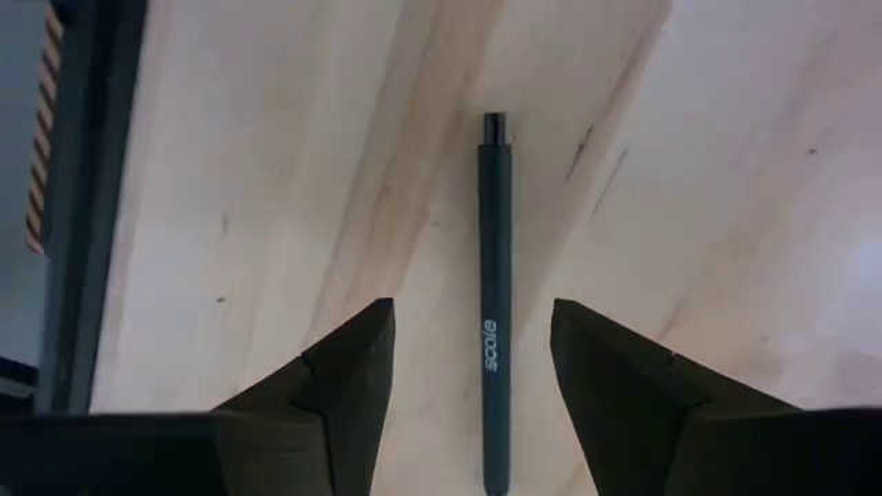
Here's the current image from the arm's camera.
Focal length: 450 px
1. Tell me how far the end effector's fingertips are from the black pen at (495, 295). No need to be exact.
About 3 cm straight-line.
